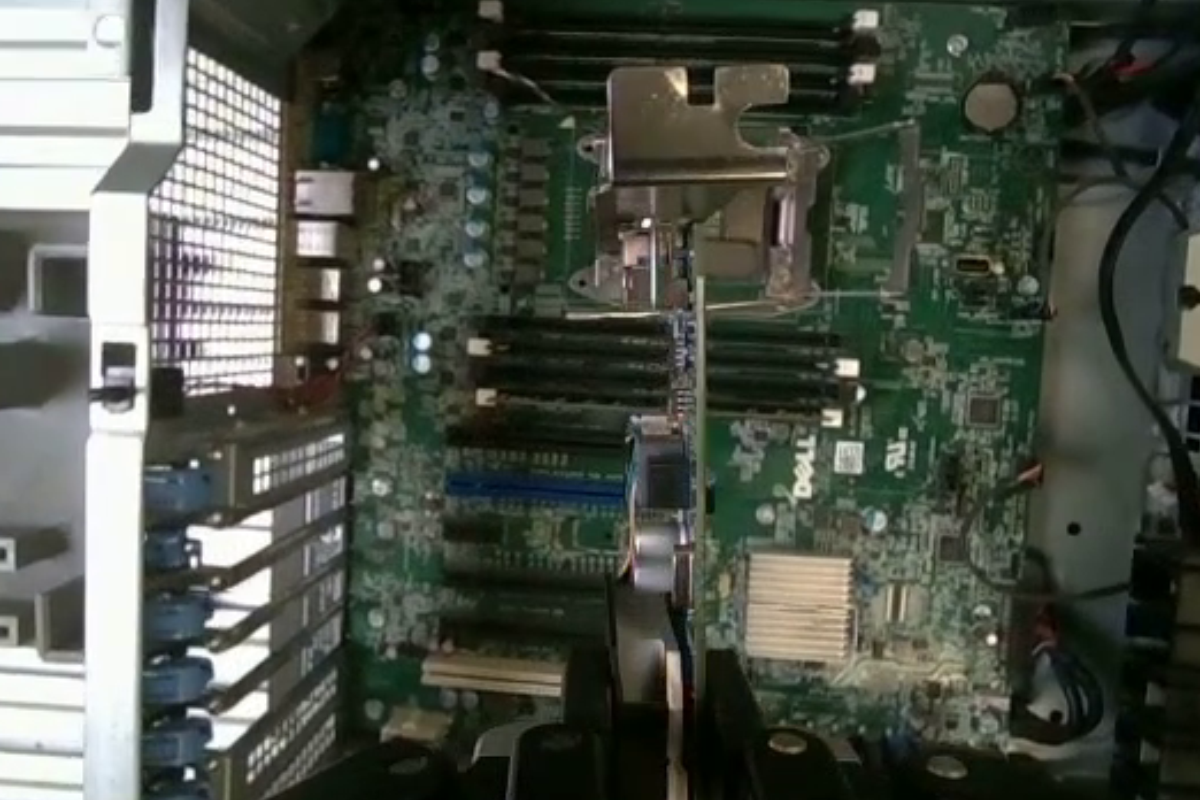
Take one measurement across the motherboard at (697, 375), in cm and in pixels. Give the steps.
Physical size ~ 28.8 cm
Endpoints: (337, 369), (1038, 382)
Size in pixels = sqrt((1038 - 337)**2 + (382 - 369)**2) = 701 px
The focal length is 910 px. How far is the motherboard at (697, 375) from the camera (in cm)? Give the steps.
Depth = focal length * physical size / size in pixels = 910 * 28.8 / 701 = 37.4 cm
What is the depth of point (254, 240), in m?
0.33
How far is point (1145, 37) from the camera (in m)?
0.35
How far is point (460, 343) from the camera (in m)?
0.39
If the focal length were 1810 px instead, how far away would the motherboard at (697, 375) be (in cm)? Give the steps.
Depth = focal length * physical size / size in pixels = 1810 * 28.8 / 701 = 74.4 cm
